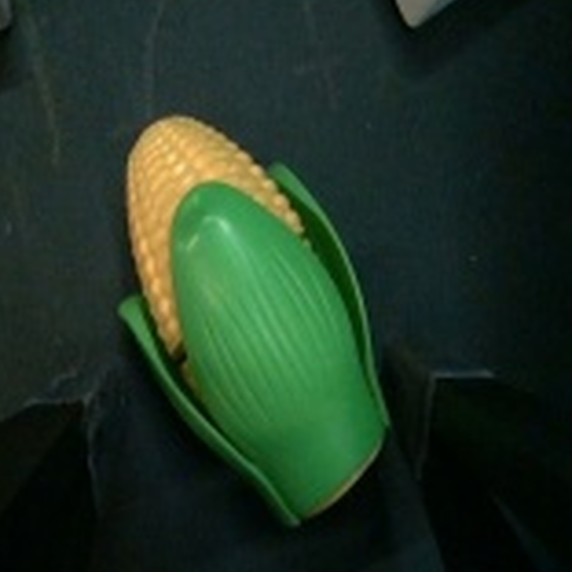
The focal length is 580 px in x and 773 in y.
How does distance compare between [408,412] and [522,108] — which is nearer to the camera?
[408,412]

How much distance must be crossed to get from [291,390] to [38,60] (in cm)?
9.5

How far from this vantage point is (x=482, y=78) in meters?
0.174

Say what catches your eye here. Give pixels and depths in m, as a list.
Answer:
- green corn husk [265, 350]: 0.117 m

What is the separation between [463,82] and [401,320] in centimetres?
5.6

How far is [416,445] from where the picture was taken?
0.133 meters

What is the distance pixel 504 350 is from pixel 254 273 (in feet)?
0.291

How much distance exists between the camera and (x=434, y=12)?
163 millimetres

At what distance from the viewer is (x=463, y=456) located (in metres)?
0.112

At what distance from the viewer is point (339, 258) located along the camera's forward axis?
13.7cm

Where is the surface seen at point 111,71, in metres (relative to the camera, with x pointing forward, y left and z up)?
(0.151, 0.047, 0.043)

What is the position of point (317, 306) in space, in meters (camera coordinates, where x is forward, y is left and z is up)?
(0.120, -0.006, -0.003)

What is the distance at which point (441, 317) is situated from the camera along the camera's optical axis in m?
0.167

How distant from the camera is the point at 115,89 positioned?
0.151m

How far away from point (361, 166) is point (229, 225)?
0.060 meters

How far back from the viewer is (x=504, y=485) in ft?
0.325
